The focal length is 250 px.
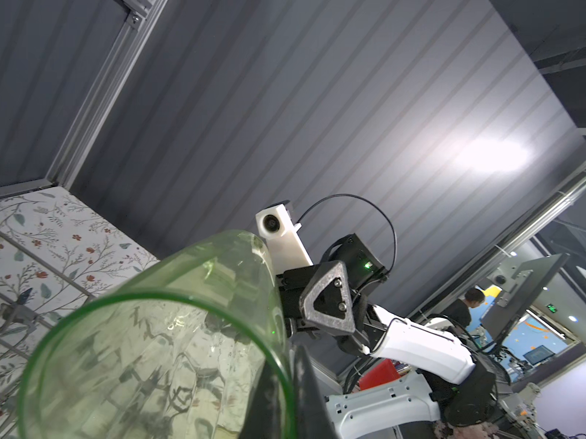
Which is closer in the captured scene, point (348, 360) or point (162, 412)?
point (162, 412)

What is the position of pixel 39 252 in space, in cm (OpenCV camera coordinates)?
(-48.4, 6.0, 45.5)

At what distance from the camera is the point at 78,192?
64.7cm

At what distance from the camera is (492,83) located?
0.584 meters

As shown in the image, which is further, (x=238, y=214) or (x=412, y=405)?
(x=238, y=214)

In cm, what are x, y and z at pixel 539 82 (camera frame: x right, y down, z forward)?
(56.9, -29.7, 58.5)

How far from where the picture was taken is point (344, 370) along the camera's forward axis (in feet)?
2.841

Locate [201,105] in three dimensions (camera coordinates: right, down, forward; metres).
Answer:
(-0.221, -0.259, 0.588)

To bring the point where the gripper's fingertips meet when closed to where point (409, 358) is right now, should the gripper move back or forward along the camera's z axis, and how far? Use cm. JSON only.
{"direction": "forward", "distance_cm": 28.0}

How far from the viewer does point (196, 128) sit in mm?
604

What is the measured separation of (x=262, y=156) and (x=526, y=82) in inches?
25.13

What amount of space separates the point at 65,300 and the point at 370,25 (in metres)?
0.798

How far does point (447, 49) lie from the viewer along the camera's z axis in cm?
56.1

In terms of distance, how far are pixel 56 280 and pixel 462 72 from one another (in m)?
0.939

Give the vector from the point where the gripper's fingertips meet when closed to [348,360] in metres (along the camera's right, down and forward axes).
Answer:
(0.190, 0.403, 0.757)

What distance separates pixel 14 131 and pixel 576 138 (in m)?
1.241

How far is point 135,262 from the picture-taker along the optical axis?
1.968 feet

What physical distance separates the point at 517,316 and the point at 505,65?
524mm

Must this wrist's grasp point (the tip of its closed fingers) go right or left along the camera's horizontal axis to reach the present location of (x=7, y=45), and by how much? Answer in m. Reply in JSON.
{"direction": "left", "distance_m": 0.430}

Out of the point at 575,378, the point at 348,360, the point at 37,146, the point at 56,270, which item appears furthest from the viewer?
the point at 575,378

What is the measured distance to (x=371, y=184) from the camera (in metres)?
0.652

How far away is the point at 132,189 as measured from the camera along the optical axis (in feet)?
2.122

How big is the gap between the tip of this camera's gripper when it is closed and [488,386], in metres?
0.451

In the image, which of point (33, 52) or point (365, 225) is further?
point (365, 225)

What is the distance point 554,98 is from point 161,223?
1.024m

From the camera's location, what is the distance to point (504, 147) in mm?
629

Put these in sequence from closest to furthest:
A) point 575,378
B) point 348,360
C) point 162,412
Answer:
point 162,412, point 348,360, point 575,378
